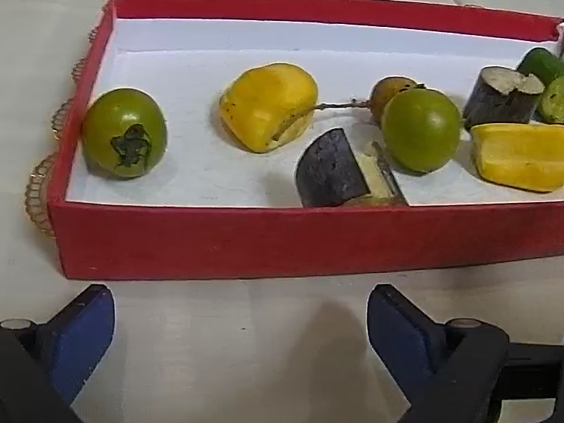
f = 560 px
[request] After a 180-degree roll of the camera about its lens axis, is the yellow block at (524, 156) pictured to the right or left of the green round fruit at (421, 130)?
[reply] Left
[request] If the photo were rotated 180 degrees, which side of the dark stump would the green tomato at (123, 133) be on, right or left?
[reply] Right
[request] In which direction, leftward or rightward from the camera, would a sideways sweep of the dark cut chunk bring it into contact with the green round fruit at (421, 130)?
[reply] Rightward
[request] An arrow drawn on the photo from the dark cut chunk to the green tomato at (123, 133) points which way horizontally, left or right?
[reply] Left
